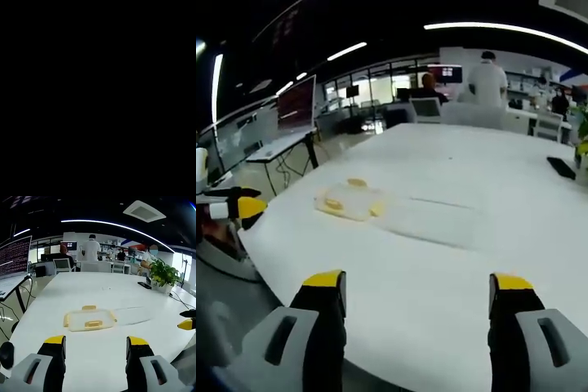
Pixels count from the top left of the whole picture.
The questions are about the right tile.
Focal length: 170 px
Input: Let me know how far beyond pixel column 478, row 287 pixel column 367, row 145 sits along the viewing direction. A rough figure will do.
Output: 64 centimetres
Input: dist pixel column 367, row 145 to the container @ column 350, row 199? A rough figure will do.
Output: 48 centimetres
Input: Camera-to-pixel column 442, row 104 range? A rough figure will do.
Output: 104 centimetres
